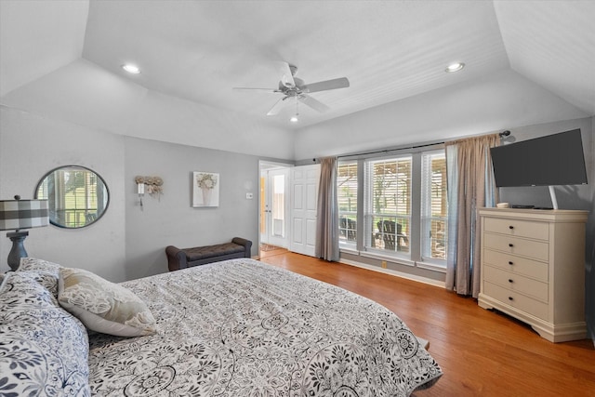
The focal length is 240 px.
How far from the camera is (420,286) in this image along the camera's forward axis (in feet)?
12.0

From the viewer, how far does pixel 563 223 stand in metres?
2.30

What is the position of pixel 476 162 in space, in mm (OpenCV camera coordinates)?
(2387, -484, 3234)

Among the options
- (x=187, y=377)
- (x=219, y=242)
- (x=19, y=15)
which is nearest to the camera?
(x=187, y=377)

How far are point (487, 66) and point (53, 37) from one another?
4.40m

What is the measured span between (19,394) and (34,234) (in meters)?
3.34

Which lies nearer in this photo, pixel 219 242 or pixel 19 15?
pixel 19 15

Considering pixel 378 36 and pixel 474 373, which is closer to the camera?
pixel 474 373

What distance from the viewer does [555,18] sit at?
1.71 metres

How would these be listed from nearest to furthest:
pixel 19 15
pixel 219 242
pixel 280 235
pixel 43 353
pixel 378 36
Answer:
pixel 43 353, pixel 19 15, pixel 378 36, pixel 219 242, pixel 280 235

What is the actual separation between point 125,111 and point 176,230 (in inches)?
74.7

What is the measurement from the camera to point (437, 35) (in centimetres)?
231

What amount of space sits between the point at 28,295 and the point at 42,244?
2736 millimetres

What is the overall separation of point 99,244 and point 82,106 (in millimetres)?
1774

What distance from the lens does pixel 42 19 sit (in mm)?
1795

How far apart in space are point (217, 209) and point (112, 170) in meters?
1.70

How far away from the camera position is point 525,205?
8.96 ft

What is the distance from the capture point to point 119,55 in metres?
2.55

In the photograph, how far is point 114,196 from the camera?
341 centimetres

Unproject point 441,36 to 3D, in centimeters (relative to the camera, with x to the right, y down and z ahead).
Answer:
(138, -155, 232)

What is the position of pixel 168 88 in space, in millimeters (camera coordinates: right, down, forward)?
(-1776, -1513, 3346)

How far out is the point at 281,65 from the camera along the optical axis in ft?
7.52

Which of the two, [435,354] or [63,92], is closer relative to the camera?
[435,354]
